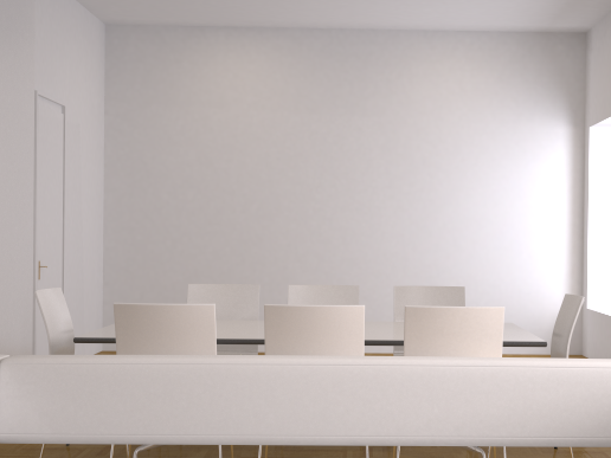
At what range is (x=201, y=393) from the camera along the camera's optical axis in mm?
3285

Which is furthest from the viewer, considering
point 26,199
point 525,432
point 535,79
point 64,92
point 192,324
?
point 535,79

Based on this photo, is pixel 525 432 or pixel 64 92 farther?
pixel 64 92

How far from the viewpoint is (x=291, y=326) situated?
16.2ft

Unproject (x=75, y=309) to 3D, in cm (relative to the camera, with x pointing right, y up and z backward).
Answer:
(-222, -78, -1039)

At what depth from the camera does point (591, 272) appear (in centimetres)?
1097

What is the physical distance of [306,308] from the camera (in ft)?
16.1

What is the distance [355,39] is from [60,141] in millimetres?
3413

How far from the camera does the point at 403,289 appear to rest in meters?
6.95

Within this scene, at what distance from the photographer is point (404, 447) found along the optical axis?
617 cm

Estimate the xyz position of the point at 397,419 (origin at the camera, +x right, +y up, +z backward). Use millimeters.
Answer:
(285, -593, -3241)

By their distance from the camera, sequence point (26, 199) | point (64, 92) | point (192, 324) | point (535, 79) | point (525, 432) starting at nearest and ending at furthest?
1. point (525, 432)
2. point (192, 324)
3. point (26, 199)
4. point (64, 92)
5. point (535, 79)

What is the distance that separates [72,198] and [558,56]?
5.29 m

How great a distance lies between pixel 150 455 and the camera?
19.7 ft

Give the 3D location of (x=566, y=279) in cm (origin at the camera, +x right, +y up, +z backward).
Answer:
(284, -55, -1122)

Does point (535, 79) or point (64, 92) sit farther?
point (535, 79)

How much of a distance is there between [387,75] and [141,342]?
6898 millimetres

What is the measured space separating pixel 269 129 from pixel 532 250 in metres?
3.13

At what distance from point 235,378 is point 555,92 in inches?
342

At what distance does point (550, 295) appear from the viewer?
11.2 meters

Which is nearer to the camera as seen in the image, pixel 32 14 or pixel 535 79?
pixel 32 14

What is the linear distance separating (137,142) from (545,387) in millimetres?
8736

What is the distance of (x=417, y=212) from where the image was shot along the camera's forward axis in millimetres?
11309
